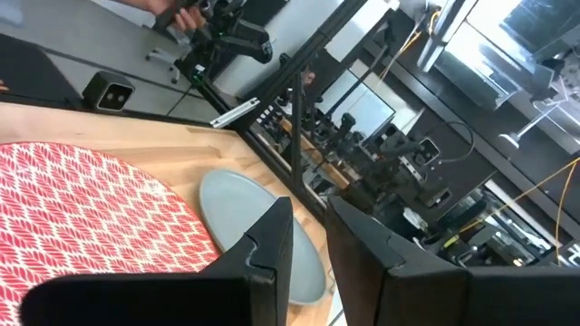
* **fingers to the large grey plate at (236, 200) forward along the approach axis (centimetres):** 35.2
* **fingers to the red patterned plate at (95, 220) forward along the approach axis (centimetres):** 11.5
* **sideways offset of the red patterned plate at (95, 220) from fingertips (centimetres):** 17.2 to the left
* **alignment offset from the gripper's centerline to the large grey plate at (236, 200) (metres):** 0.099 to the left, 0.184 down
